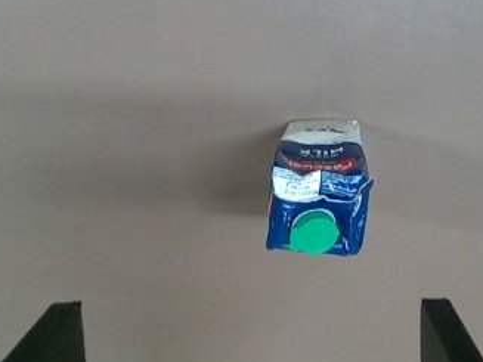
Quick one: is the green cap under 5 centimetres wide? Yes
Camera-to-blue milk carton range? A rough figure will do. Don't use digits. Forty centimetres
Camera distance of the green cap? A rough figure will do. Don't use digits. Forty centimetres
